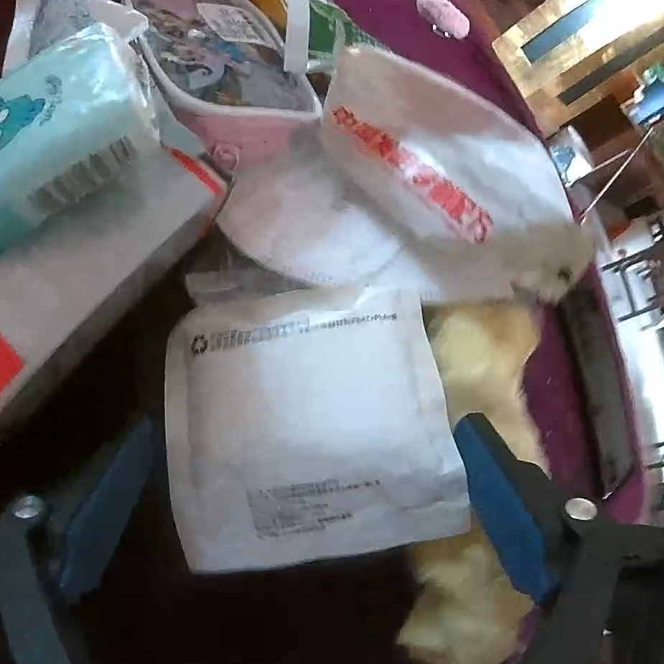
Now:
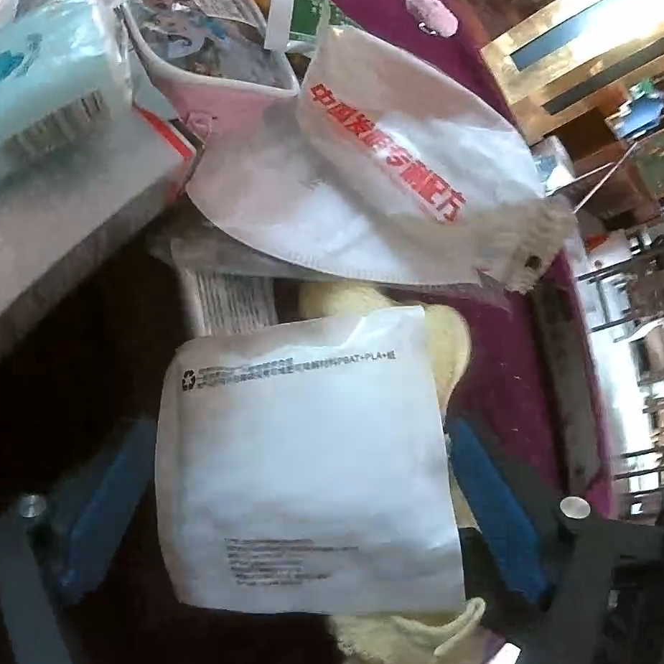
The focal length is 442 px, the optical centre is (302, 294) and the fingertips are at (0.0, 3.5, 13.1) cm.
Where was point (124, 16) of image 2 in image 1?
[142, 49]
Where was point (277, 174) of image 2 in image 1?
[306, 199]
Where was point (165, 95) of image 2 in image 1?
[190, 128]
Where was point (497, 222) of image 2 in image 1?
[525, 237]
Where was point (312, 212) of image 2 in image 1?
[344, 236]
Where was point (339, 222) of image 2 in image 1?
[371, 245]
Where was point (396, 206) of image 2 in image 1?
[426, 226]
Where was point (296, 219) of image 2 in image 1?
[328, 243]
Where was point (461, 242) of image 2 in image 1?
[492, 257]
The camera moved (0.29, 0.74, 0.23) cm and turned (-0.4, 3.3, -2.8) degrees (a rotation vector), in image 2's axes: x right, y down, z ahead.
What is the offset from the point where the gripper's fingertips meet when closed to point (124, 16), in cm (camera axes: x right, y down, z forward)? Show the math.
Same point in image 1: (142, 49)
Lens distortion: too large to triangulate
Depth ≈ 11.3 cm
Right of the camera ≈ -5.7 cm
Down from the camera ≈ -9.0 cm
From the fingertips = (right, down, depth) − fingertips = (-5.7, -9.0, 11.3) − (0.0, 3.5, 13.1) = (-5.7, -12.5, -1.8) cm
If I closed now, would that point be between the fingertips? no
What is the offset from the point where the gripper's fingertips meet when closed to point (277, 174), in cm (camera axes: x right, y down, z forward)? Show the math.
Same point in image 1: (306, 199)
Lens distortion: too large to triangulate
Depth ≈ 15.5 cm
Right of the camera ≈ -0.9 cm
Down from the camera ≈ -4.4 cm
From the fingertips = (right, down, depth) − fingertips = (-0.9, -4.4, 15.5) − (0.0, 3.5, 13.1) = (-0.9, -7.9, 2.4) cm
If I closed now, would that point be between the fingertips? no
